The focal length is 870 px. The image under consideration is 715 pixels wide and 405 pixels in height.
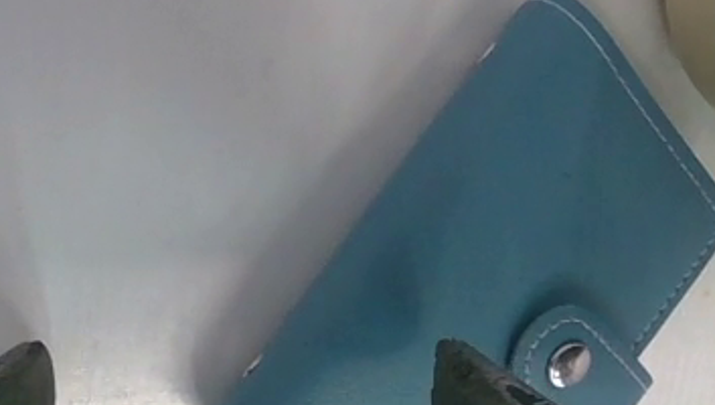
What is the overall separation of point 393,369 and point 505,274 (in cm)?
2.8

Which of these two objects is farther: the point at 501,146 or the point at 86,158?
the point at 501,146

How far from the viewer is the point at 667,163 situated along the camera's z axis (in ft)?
0.603

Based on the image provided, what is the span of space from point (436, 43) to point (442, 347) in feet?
0.193

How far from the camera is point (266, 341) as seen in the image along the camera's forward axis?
0.166 m

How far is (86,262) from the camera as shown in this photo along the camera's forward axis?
146mm

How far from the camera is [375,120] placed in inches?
6.62

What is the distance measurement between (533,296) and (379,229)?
0.037m

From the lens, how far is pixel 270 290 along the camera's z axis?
164mm

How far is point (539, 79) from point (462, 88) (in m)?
0.014

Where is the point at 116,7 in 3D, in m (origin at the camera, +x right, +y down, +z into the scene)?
(-0.040, -0.032, 0.140)

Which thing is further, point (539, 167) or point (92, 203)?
point (539, 167)

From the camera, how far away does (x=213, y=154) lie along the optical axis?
15.4 cm

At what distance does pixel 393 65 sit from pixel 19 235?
0.075m

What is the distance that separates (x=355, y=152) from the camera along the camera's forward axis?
16.7 cm

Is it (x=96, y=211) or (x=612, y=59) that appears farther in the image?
(x=612, y=59)

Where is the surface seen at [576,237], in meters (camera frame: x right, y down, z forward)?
(0.042, 0.007, 0.175)

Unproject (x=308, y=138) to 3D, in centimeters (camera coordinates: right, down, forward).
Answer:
(-0.9, -1.2, 16.2)

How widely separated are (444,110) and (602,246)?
0.145 ft

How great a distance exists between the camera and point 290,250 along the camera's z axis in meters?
0.165

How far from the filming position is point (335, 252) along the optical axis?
155 mm
